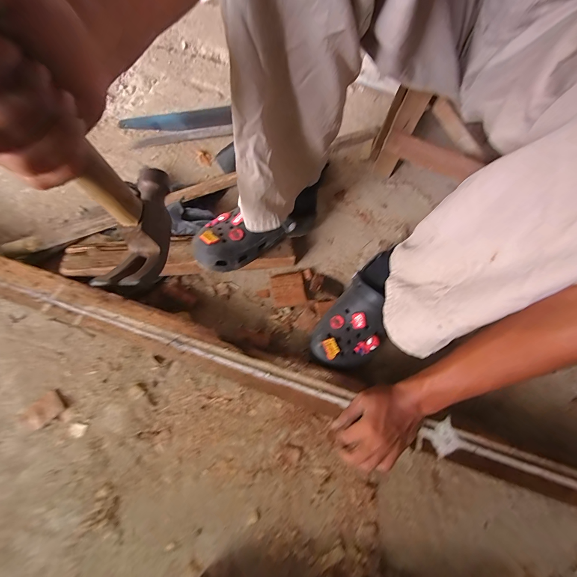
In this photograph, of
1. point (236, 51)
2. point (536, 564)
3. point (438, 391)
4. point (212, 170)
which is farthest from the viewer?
point (212, 170)

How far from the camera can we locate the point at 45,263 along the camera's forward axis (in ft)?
1.773

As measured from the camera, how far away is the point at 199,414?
47.7cm

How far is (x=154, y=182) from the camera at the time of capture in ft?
0.934

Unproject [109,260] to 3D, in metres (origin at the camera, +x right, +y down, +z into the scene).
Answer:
(-0.300, -0.047, 0.489)

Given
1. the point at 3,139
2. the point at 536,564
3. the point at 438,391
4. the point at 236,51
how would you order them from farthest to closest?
1. the point at 536,564
2. the point at 438,391
3. the point at 236,51
4. the point at 3,139

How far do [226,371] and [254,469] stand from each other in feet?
0.523

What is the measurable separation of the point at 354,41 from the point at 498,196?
0.595 feet

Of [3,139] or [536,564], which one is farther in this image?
[536,564]

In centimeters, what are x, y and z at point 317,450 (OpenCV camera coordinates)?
(4.6, 25.9, 46.8)

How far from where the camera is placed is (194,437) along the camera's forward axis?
0.465 m

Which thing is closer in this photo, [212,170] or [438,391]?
[438,391]

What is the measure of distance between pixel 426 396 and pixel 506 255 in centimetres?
23.7

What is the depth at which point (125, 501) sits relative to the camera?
43.2 cm

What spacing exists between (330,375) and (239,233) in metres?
0.267

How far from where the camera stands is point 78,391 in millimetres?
479

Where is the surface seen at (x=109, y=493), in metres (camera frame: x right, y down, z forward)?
(-0.266, 0.304, 0.433)

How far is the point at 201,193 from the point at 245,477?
0.517 meters

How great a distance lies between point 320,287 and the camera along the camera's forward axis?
0.549 metres

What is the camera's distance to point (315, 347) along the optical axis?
47.7 cm

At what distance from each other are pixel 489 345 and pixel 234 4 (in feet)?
1.234

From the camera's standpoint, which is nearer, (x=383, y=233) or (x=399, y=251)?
(x=399, y=251)

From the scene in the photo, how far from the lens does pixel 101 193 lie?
0.689 feet
